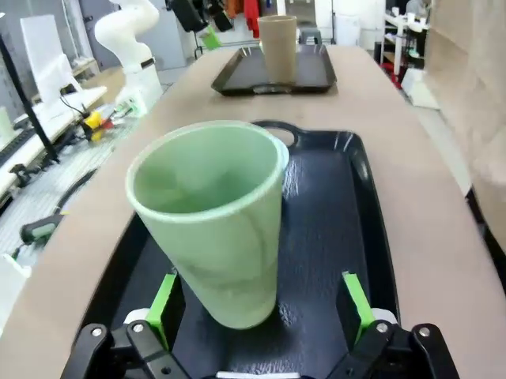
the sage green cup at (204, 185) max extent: 4.7 in
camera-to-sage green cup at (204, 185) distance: 7.9 in
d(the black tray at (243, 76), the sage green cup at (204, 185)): 23.6 in
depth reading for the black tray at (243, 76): 28.2 in
